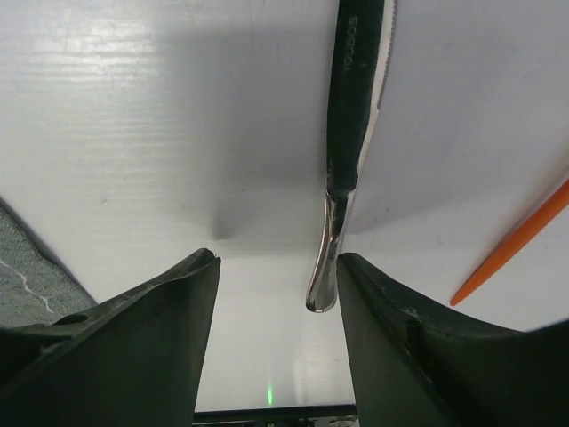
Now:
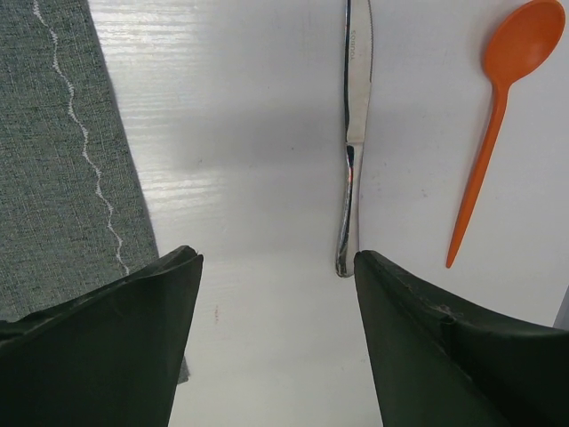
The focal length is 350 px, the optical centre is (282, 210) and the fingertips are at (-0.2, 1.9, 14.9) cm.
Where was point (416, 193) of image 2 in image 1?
[428, 241]
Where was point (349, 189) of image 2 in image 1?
[330, 236]
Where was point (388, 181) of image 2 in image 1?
[388, 227]
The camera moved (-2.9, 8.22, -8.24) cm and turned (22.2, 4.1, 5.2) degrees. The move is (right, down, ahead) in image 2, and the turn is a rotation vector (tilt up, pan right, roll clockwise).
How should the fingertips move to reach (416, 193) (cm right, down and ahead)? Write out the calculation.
In image 1: (428, 241)
Lens distortion: small
Corrected for the turn = (428, 241) rotated by (-22.2, -4.1, -5.2) degrees = (422, 373)
Disparity in y = 373 - 193 = 180 px
Pixels from centre = 373 - 210 = 163 px
Depth = (focal length * move down - pixels from centre * move ahead) / disparity = (350 * 8.22 - 163 * (-8.24)) / 180 = (2877 - (-1343.12)) / 180 = 4220.12 / 180 = 23.4 cm
Right of the camera = (x - centre x) * depth / focal length = (416 - 282) * 23.4 / 350 = 9.0 cm
Down from the camera = (y - centre y) * depth / focal length = (193 - 210) * 23.4 / 350 = -1.1 cm
From the fingertips = (right, down, depth) - fingertips = (9.0, -1.1, 23.4) - (-0.2, 1.9, 14.9) = (9.2, -3.0, 8.5) cm
Between the fingers? no
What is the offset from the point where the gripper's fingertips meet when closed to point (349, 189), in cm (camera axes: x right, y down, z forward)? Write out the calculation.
In image 1: (330, 236)
Lens distortion: small
Corrected for the turn = (330, 236) rotated by (-22.2, -4.1, -5.2) degrees = (317, 379)
Disparity in y = 379 - 189 = 190 px
Pixels from centre = 379 - 210 = 169 px
Depth = (focal length * move down - pixels from centre * move ahead) / disparity = (350 * 8.22 - 169 * (-8.24)) / 190 = (2877 - (-1392.56)) / 190 = 4269.56 / 190 = 22.5 cm
Right of the camera = (x - centre x) * depth / focal length = (349 - 282) * 22.5 / 350 = 4.3 cm
Down from the camera = (y - centre y) * depth / focal length = (189 - 210) * 22.5 / 350 = -1.4 cm
From the fingertips = (right, down, depth) - fingertips = (4.3, -1.4, 22.5) - (-0.2, 1.9, 14.9) = (4.5, -3.3, 7.6) cm
Between the fingers? no
